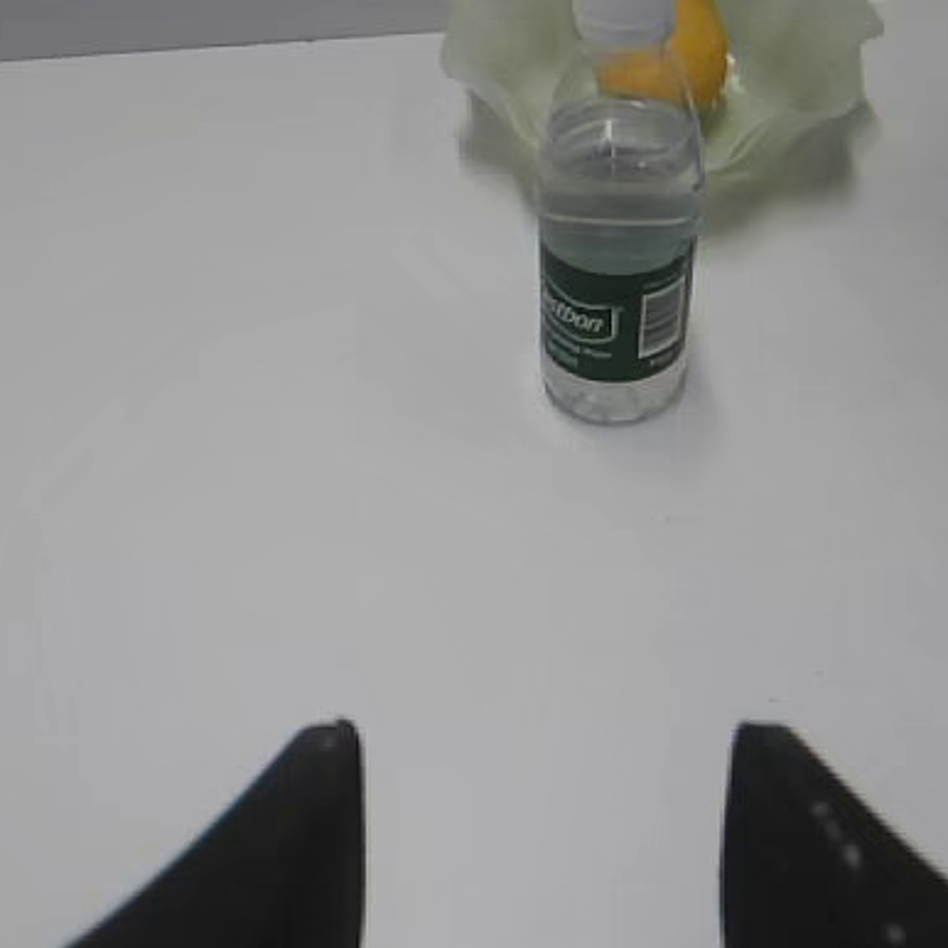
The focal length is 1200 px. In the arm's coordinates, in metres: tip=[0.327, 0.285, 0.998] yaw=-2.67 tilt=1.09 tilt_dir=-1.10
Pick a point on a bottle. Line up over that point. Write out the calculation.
Bottle: at (620, 151)
Where the gripper would land: below the picture
Gap right in the picture ≈ 0.031 m
Gap up in the picture ≈ 0.296 m
Picture right, in the arm's axes = (cos(yaw), sin(yaw)) = (cos(-2.67), sin(-2.67)) = (-0.891, -0.454)
Picture up, in the arm's axes = (-sin(yaw), cos(yaw)) = (0.454, -0.891)
Move = gap right × picture right + gap up × picture up = 0.031 × (-0.891, -0.454) + 0.296 × (0.454, -0.891) = (0.107, -0.278) m
New position = tip + move = (0.327, 0.285) + (0.107, -0.278) = (0.434, 0.007) m
Length of the move = √(0.107² + (-0.278)²) = 0.298 m
Lined up before the move (within 0.02 m)? 0.298 ≥ 0.02, so no
